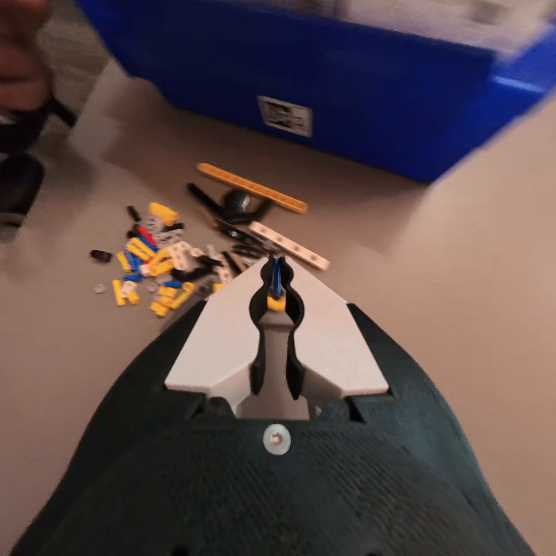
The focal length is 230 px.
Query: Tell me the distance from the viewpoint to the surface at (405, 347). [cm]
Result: 18 centimetres, roughly.
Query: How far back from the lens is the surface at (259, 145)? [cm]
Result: The camera is 22 centimetres from the surface at (259, 145).
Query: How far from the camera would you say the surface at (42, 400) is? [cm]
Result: It's about 20 centimetres away.
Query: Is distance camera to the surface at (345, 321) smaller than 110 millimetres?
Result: yes
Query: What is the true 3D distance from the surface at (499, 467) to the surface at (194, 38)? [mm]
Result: It's about 349 millimetres.
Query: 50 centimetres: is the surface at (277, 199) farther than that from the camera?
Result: no
